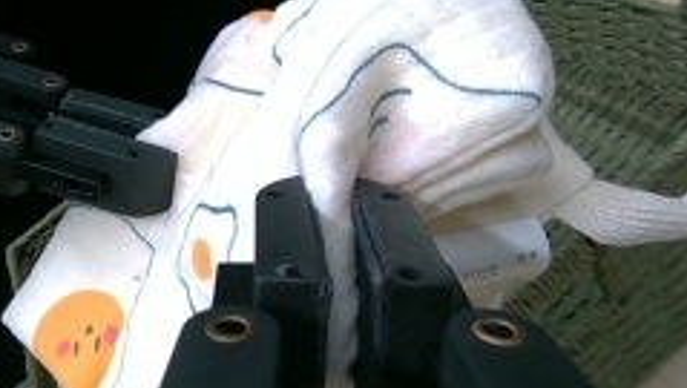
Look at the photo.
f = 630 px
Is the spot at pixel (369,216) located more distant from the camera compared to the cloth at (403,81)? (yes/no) No
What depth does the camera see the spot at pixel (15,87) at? 18.6 centimeters from the camera.
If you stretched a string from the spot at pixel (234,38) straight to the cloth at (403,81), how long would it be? That's roughly 8.3 centimeters.
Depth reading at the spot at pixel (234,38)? Approximately 18.6 centimeters.
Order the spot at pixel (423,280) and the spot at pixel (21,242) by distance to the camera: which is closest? The nearer one is the spot at pixel (423,280).
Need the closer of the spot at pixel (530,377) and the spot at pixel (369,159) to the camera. The spot at pixel (530,377) sits closer.
